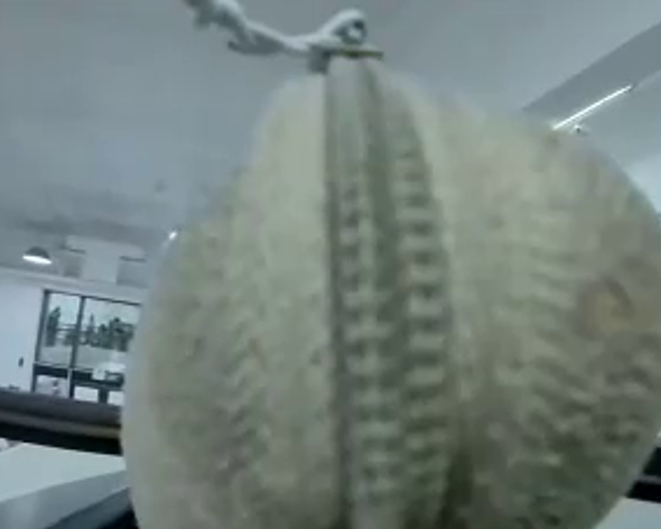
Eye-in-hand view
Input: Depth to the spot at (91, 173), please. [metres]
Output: It's roughly 3.998 m from the lens.
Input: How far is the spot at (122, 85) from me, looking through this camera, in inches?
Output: The depth is 109.1 in.
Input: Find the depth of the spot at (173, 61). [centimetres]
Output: 262.0 cm, roughly.
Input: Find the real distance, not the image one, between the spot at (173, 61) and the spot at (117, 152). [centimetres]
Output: ~164.6 cm
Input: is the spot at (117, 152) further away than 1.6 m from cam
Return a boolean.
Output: True
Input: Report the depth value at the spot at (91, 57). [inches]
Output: The camera is 95.3 in from the spot at (91, 57).
